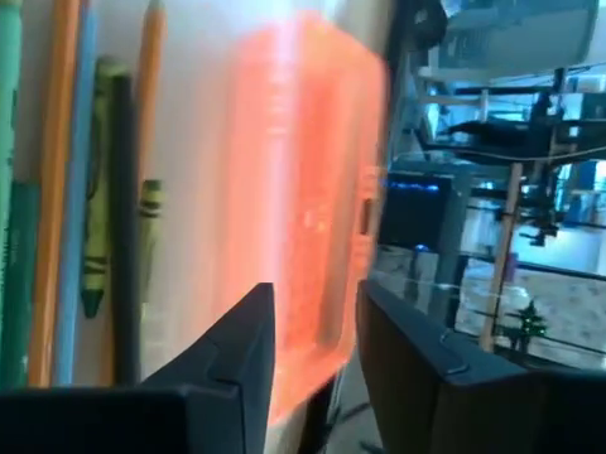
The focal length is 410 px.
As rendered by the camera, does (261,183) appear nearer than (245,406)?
No

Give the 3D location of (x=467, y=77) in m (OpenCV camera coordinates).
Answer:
(0.785, -0.717, 2.025)

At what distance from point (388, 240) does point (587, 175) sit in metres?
1.29

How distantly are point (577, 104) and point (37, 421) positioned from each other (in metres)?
3.25

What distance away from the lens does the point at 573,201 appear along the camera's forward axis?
8.906 feet

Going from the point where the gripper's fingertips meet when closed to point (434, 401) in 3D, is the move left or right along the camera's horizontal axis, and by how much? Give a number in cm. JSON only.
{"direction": "right", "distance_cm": 1.7}

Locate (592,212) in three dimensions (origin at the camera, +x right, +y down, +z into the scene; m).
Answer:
(1.808, -0.090, 2.691)

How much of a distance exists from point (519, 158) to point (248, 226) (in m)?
3.05

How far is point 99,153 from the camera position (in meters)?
0.14

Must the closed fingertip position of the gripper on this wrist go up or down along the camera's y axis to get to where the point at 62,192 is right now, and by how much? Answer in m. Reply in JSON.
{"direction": "up", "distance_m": 0.030}

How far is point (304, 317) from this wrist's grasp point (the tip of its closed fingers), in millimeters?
196

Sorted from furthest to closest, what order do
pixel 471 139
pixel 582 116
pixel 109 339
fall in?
pixel 471 139
pixel 582 116
pixel 109 339

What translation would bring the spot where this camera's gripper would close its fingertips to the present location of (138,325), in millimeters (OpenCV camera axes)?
(-68, 21, 49)

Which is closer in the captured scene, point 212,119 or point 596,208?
point 212,119

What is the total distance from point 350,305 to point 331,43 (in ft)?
0.62

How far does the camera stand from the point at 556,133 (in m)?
2.74

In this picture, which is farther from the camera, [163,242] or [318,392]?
[318,392]

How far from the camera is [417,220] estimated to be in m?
2.70

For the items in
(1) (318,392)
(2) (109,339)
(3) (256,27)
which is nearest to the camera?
(2) (109,339)

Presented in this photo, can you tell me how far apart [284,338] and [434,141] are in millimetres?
3124

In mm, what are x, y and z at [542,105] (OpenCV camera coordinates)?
(1557, -797, 2790)

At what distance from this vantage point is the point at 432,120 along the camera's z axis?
3.15 m

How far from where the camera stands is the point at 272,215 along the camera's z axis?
0.19m

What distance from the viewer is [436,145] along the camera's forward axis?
314.6 centimetres

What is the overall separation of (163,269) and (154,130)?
0.06 m

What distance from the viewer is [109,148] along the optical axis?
0.451 ft

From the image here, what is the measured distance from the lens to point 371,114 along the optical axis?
0.29 meters
